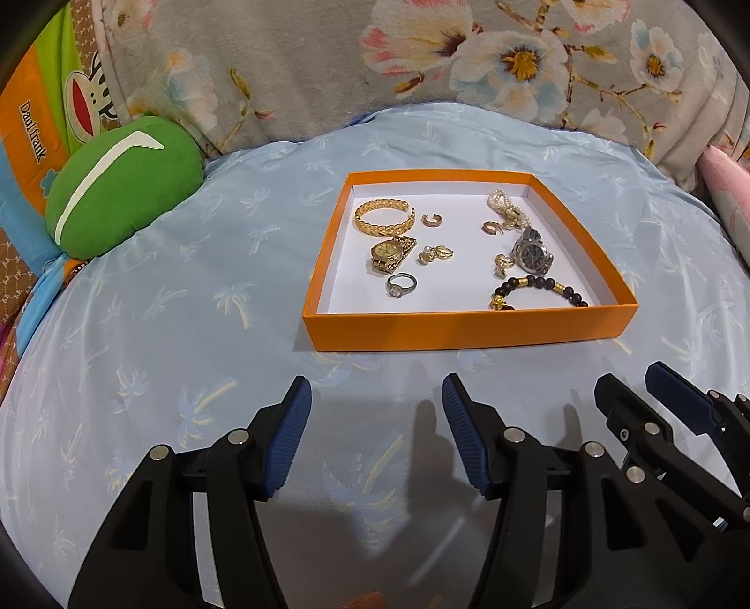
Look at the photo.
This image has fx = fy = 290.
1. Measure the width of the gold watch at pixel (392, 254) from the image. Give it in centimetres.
2.2 cm.
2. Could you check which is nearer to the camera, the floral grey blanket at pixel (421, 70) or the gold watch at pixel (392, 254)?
The gold watch.
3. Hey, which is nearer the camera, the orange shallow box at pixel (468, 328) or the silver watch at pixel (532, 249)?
The orange shallow box.
